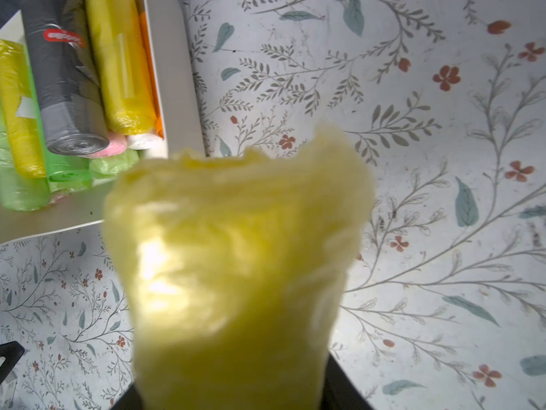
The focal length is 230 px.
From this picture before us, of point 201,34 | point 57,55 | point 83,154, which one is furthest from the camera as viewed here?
point 201,34

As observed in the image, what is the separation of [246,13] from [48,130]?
0.216m

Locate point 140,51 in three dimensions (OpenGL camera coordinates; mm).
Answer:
(-127, 137, -203)

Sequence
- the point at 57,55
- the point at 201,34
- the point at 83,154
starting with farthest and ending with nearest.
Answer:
the point at 201,34 → the point at 83,154 → the point at 57,55

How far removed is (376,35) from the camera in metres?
0.207

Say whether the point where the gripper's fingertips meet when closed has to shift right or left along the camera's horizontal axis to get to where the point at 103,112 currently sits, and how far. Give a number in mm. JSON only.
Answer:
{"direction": "left", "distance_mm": 146}

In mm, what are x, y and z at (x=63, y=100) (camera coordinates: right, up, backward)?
(-169, 78, -164)

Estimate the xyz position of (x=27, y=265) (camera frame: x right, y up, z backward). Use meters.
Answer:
(-0.458, -0.106, -0.374)

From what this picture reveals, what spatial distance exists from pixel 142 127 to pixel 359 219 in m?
0.221

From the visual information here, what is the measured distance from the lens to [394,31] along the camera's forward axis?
203mm

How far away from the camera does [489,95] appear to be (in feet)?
0.619

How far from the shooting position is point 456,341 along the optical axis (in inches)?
7.84

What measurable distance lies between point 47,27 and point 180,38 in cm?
11.4

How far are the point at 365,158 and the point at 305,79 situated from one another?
0.090 meters

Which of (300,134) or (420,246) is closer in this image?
(420,246)

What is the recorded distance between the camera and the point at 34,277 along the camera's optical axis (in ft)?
1.211

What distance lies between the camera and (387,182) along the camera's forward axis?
0.683ft

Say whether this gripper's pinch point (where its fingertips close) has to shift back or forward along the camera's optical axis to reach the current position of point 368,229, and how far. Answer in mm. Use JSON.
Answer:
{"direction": "forward", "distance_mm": 118}

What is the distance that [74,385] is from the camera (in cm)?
34.3

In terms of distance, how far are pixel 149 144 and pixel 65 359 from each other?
0.376 meters

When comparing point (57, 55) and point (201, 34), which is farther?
point (201, 34)

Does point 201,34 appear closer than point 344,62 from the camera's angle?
No

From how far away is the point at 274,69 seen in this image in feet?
0.764

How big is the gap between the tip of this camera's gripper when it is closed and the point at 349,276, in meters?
0.148

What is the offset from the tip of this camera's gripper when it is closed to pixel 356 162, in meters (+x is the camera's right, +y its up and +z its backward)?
(0.082, 0.084, -0.116)

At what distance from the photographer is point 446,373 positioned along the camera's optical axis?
0.202 metres

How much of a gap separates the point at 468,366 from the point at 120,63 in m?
0.366
